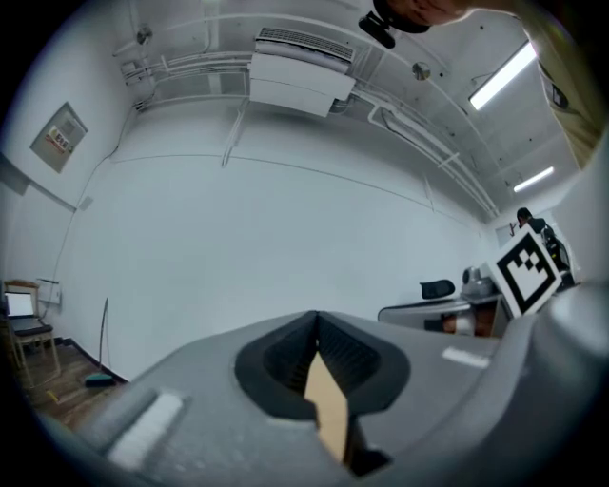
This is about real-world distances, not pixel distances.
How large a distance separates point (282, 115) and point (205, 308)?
2.024 meters

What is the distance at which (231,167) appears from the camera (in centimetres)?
103.3

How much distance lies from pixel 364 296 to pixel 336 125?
6.546 ft

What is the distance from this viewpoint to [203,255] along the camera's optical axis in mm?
831

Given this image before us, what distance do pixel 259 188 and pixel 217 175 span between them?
37.6 cm

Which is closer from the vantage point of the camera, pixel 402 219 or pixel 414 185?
pixel 402 219

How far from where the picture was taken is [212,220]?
902 mm

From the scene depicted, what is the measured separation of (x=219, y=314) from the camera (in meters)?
0.772

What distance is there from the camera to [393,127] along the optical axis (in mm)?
1173

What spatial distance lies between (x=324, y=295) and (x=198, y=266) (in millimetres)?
882

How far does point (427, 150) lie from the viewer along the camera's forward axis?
131.1 centimetres

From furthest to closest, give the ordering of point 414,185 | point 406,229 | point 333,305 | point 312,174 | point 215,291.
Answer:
point 414,185 → point 406,229 → point 312,174 → point 333,305 → point 215,291

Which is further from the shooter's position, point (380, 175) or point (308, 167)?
point (380, 175)

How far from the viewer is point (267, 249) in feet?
3.144

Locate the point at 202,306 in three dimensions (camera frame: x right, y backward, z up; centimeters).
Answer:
(-68.2, -75.1, -42.3)

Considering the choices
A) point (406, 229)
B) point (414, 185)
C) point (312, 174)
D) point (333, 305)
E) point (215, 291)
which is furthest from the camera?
point (414, 185)

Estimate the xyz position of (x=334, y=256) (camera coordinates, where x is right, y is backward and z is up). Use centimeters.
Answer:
(19.7, -107.6, -11.6)

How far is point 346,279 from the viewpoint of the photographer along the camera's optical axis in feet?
3.469

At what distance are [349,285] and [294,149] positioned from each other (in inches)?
51.95

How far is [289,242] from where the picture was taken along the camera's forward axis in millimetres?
1013

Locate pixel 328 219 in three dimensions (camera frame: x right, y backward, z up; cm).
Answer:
(16.3, -114.3, 17.7)

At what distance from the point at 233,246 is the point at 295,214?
50.3cm
